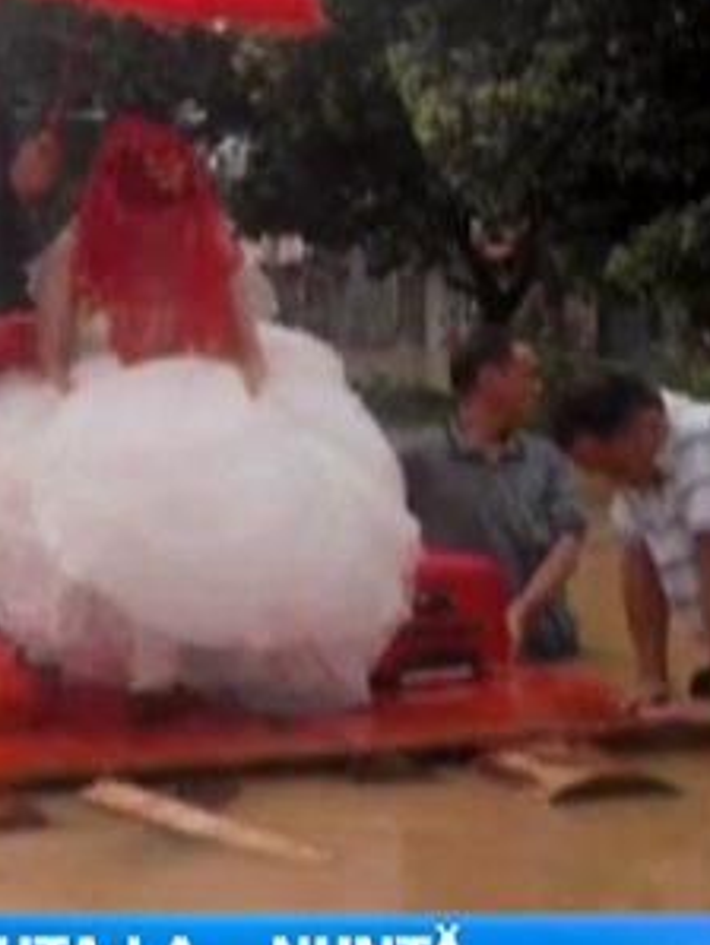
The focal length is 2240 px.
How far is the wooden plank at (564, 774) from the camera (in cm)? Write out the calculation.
Endpoints: (478, 760), (674, 790)
True size ~ 35.8 cm
Size in the image = sqrt((674 - 478)**2 + (790 - 760)**2) = 198 px
Distance = focal length * true size / size in the image = 2240 * 35.8 / 198 = 405.0 cm
